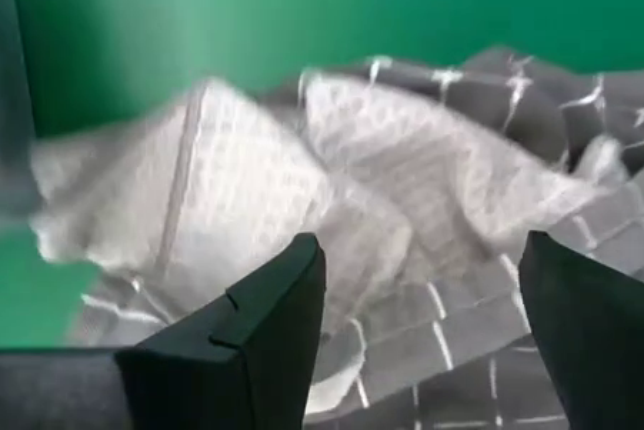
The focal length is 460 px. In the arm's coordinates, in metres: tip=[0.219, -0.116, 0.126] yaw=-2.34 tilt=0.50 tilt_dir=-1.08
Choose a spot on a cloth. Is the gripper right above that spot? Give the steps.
Cloth: pixel (490, 187)
Going straight down, the gripper lands at: (377, 249)
Gap right in the image ≈ 0.044 m
Gap up in the image ≈ 0.024 m
Image right, in the arm's axes = (cos(yaw), sin(yaw)) = (cos(-2.34), sin(-2.34)) = (-0.696, -0.718)
Image up, in the arm's axes = (-sin(yaw), cos(yaw)) = (0.718, -0.696)
Move = gap right * image right + gap up * image up = 0.044 * (-0.696, -0.718) + 0.024 * (0.718, -0.696) = (-0.013, -0.048) m
New position = tip + move = (0.219, -0.116) + (-0.013, -0.048) = (0.206, -0.164) m
Length of the move = sqrt((-0.013)^2 + (-0.048)^2) = 0.050 m
Lined up (within 0.02 m)? 0.050 >= 0.02, so no
